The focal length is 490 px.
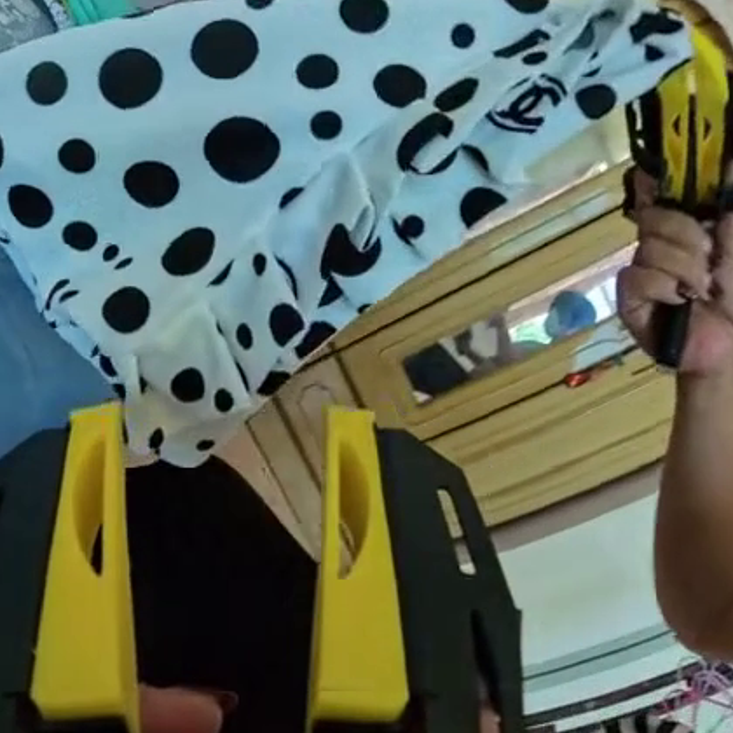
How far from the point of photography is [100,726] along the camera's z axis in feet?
0.157

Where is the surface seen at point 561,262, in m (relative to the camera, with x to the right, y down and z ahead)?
(0.495, -0.260, 1.212)

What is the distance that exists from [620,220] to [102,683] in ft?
4.546

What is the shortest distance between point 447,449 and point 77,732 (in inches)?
50.85

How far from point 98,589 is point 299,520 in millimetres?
1480

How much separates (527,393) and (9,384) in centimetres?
120.3

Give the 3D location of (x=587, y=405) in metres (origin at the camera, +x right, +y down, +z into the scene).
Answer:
(0.581, 0.087, 1.250)

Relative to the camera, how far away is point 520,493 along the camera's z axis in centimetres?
133.3

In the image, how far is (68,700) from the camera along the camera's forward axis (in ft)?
0.155

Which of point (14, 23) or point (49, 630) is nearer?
point (49, 630)

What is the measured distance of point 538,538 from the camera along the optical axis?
1272mm

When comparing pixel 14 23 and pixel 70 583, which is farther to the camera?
pixel 14 23

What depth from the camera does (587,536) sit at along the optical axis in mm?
1251

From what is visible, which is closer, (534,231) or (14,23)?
(14,23)

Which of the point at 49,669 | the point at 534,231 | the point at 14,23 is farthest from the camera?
the point at 534,231

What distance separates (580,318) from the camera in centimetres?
123.1

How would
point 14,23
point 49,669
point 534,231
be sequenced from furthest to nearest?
1. point 534,231
2. point 14,23
3. point 49,669

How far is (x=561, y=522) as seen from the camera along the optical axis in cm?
128.5

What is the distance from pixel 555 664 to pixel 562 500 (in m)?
0.528

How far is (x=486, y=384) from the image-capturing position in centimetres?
126.1

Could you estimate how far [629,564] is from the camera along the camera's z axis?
125.4 centimetres

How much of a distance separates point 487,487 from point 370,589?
1332mm

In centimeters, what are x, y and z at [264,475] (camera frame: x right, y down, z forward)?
(-29.3, 31.8, 139.4)
